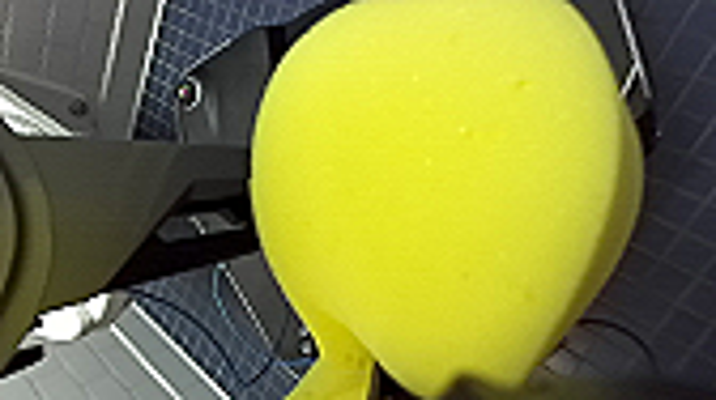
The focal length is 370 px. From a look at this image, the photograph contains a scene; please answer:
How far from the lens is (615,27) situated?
1.203ft

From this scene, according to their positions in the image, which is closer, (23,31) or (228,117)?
(228,117)

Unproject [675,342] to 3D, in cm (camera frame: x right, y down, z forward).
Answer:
(52.4, 22.3, 59.0)

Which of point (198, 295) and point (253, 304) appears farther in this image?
point (198, 295)

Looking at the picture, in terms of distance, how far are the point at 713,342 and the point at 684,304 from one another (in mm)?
67

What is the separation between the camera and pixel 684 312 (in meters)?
0.582

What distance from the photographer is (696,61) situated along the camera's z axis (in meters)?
0.548

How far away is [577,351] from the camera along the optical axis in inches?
25.73

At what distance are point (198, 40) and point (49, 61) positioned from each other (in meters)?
0.363

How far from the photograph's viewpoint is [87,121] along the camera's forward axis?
102.9cm

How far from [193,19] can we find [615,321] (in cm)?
117.7

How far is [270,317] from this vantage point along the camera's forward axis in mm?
535

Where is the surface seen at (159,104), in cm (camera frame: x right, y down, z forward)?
(-55.4, -29.3, 109.2)

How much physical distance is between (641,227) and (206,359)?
1.049 meters

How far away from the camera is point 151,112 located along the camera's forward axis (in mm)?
1114

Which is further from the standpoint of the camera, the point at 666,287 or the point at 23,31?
the point at 23,31

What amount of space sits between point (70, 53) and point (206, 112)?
2.031ft

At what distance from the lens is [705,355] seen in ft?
1.882

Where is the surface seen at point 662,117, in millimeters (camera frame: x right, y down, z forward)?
(488, -134, 572)

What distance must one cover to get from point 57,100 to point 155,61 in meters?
0.272

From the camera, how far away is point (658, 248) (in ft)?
1.934
